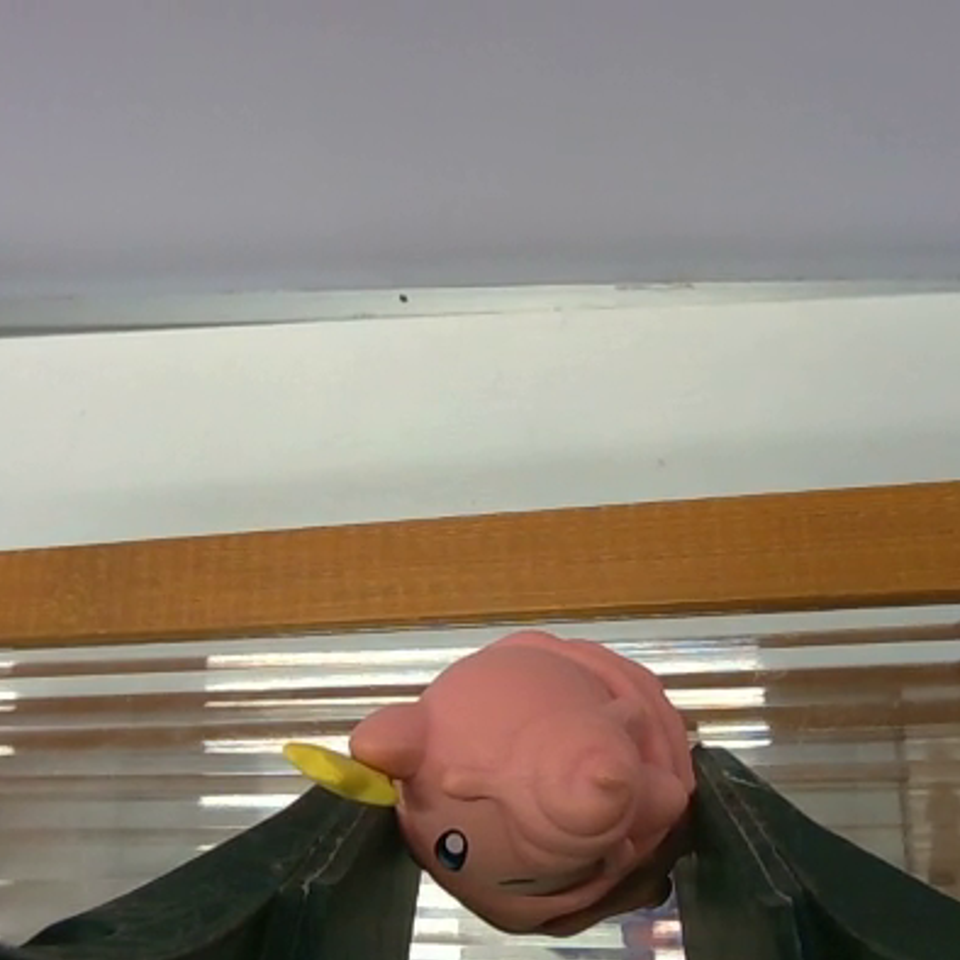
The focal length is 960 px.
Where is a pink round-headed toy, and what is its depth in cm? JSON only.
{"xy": [537, 766], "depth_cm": 10.3}
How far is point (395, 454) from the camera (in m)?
0.506
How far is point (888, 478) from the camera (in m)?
0.452
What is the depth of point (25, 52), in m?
0.407
